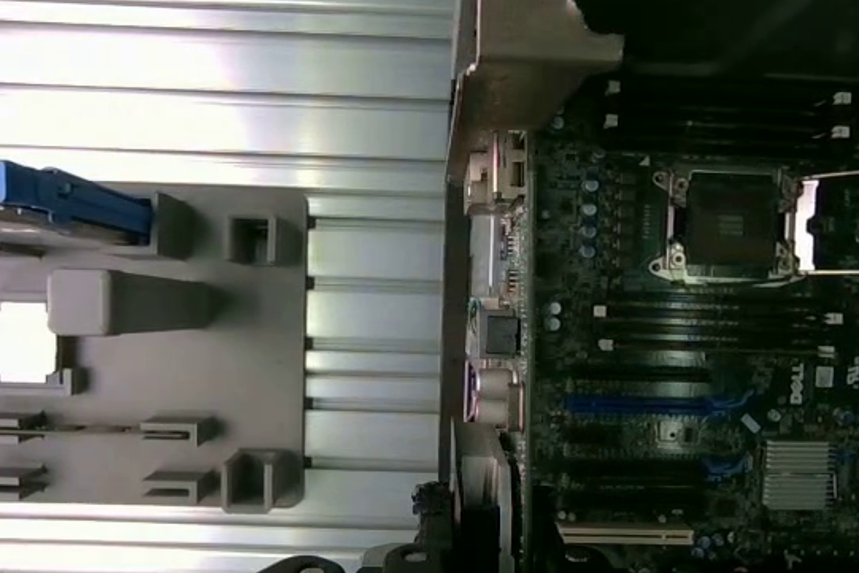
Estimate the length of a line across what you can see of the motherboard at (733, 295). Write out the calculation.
Actual size ≈ 30.5 cm
Opposite edges: (726, 561), (739, 85)
Size in the image = √((739 - 726)² + (561 - 85)²) = 476 px
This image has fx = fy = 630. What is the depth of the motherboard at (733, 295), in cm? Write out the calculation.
Distance = focal length × actual size / size in the image = 630 × 30.5 / 476 = 40.4 cm
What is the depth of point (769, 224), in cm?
39.3
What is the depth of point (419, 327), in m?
0.411
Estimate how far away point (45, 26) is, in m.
0.404
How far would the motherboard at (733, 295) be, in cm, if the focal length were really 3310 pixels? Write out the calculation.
Distance = focal length × actual size / size in the image = 3310 × 30.5 / 476 = 212.1 cm
